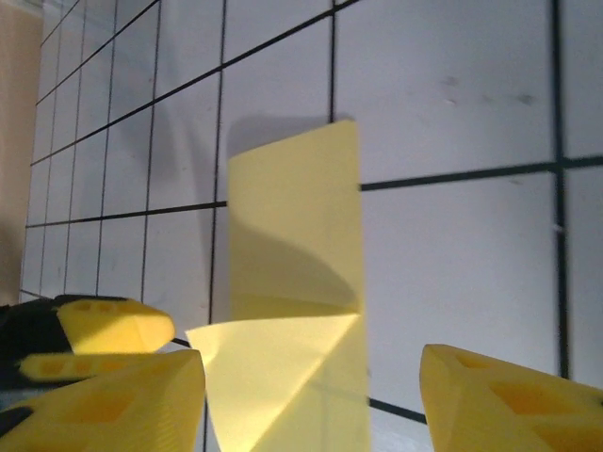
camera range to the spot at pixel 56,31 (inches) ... 22.0
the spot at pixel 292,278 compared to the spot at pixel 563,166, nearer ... spot at pixel 563,166
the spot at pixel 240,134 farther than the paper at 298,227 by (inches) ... 1.5
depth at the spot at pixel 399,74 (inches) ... 6.8
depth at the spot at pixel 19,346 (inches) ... 7.4
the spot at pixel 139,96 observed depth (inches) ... 13.8
